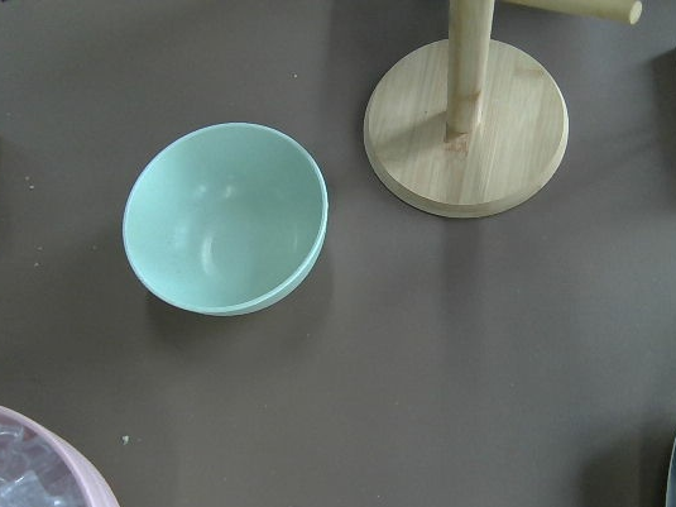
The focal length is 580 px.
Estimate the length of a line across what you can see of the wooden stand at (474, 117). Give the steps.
True span ≈ 14.8 cm
Opposite edges: (403, 199), (528, 57)
Span in pixels = √((528 − 403)² + (199 − 57)²) = 189 px
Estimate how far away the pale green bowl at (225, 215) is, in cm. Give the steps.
True span ≈ 13.4 cm
Opposite edges: (124, 218), (326, 218)
Span in pixels = 326 − 124 = 202 px
Distance = focal length × true span ÷ span in pixels = 580 × 13.4 ÷ 202 = 38.5 cm
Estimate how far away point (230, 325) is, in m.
0.411
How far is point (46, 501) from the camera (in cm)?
30.1
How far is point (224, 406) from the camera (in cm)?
39.3
